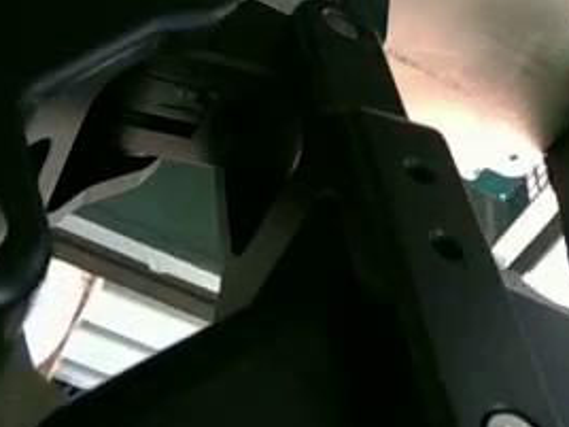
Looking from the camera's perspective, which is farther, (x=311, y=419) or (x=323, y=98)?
(x=323, y=98)

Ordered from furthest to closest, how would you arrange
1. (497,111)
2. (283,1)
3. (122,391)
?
1. (497,111)
2. (283,1)
3. (122,391)

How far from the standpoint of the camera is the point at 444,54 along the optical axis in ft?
0.457

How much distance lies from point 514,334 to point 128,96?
54mm

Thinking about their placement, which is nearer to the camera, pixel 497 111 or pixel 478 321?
pixel 478 321

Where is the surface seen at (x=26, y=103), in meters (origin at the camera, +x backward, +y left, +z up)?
(-0.082, 0.024, 0.010)

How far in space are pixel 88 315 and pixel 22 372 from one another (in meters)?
0.482

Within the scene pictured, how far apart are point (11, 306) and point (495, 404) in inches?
1.46

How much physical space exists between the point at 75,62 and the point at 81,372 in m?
0.535

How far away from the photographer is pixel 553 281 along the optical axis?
27.5 centimetres

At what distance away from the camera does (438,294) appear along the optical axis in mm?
72

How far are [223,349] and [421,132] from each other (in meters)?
0.034

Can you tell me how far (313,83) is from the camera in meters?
0.096

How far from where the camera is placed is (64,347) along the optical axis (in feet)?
1.853

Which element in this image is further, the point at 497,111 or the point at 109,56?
the point at 497,111

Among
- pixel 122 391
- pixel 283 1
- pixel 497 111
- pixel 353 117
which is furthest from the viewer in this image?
pixel 497 111

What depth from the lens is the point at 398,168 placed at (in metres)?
0.084

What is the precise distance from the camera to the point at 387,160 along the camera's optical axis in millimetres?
84

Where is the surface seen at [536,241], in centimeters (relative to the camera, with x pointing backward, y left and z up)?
(-26.7, -8.1, -0.9)

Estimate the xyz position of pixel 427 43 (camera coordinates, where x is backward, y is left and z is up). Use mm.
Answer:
(-138, -24, 28)

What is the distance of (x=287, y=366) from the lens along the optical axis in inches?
2.85

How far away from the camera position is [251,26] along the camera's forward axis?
0.361 ft

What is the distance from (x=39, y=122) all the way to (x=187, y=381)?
3.2cm
